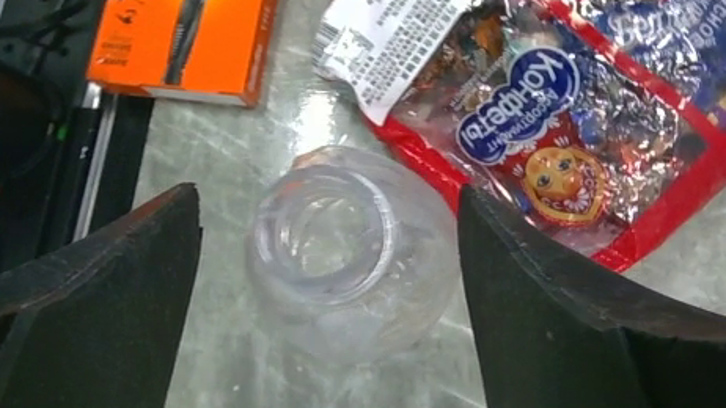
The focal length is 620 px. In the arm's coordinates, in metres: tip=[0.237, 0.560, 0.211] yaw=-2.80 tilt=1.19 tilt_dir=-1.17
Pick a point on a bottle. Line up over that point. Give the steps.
Bottle: pixel (344, 253)
Going straight down, the gripper lands at: (383, 256)
Offset right in the image ~ -0.022 m
Offset up in the image ~ 0.005 m
Image right, in the arm's axes = (cos(yaw), sin(yaw)) = (cos(-2.80), sin(-2.80)) = (-0.942, -0.335)
Image up, in the arm's axes = (-sin(yaw), cos(yaw)) = (0.335, -0.942)
Move = offset right * image right + offset up * image up = -0.022 * (-0.942, -0.335) + 0.005 * (0.335, -0.942) = (0.022, 0.003) m
Target = tip + move = (0.237, 0.560) + (0.022, 0.003) = (0.259, 0.563) m
Length of the move = sqrt(0.022**2 + 0.003**2) = 0.022 m
Lined up before moving (within 0.02 m)? 0.022 >= 0.02, so no
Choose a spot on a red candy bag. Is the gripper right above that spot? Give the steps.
Red candy bag: pixel (588, 96)
Going straight down, the gripper lands at: (383, 256)
Offset right in the image ~ 0.096 m
Offset up in the image ~ 0.071 m
Image right, in the arm's axes = (cos(yaw), sin(yaw)) = (cos(-2.80), sin(-2.80)) = (-0.942, -0.335)
Image up, in the arm's axes = (-sin(yaw), cos(yaw)) = (0.335, -0.942)
Move = offset right * image right + offset up * image up = 0.096 * (-0.942, -0.335) + 0.071 * (0.335, -0.942) = (-0.067, -0.099) m
Target = tip + move = (0.237, 0.560) + (-0.067, -0.099) = (0.170, 0.461) m
Length of the move = sqrt((-0.067)**2 + (-0.099)**2) = 0.120 m
Lined up (within 0.02 m)? 0.120 >= 0.02, so no
